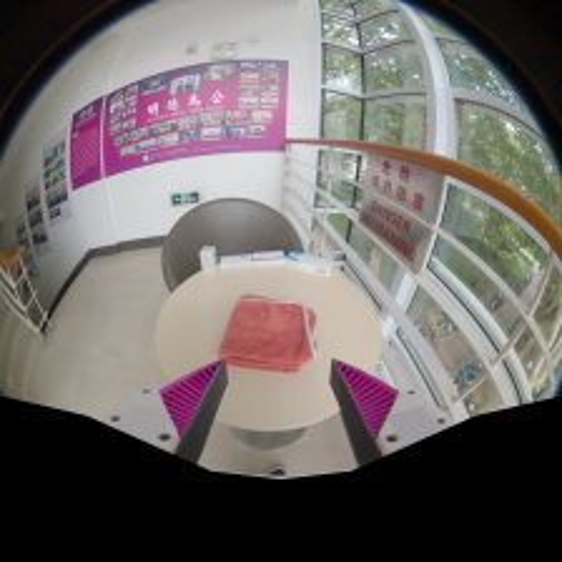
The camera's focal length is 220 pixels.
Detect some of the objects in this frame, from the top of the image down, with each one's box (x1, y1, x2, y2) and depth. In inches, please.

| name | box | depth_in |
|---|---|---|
| green exit sign | [171, 193, 198, 206] | 86.7 |
| gray chair | [161, 198, 304, 291] | 51.0 |
| small white box | [201, 246, 216, 271] | 26.4 |
| red folded towel | [218, 294, 319, 371] | 17.7 |

